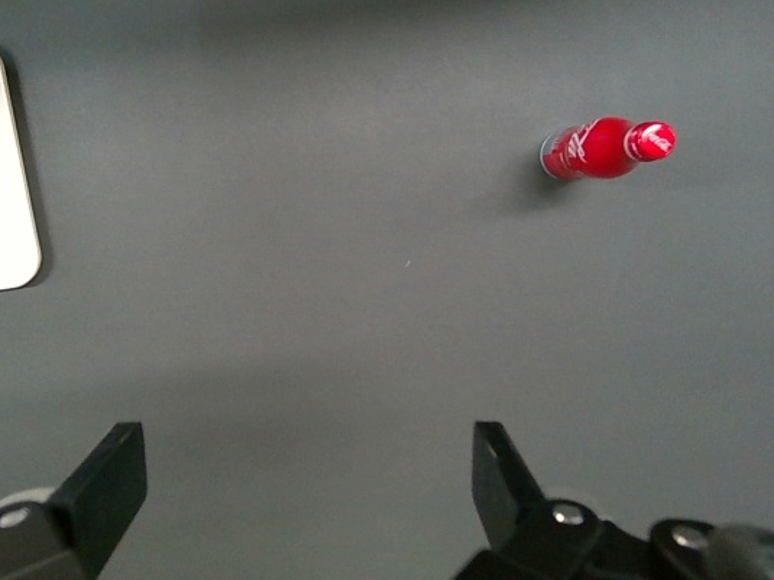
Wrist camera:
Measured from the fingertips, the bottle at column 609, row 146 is 37.6 cm away.
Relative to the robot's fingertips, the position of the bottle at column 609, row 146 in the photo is higher.
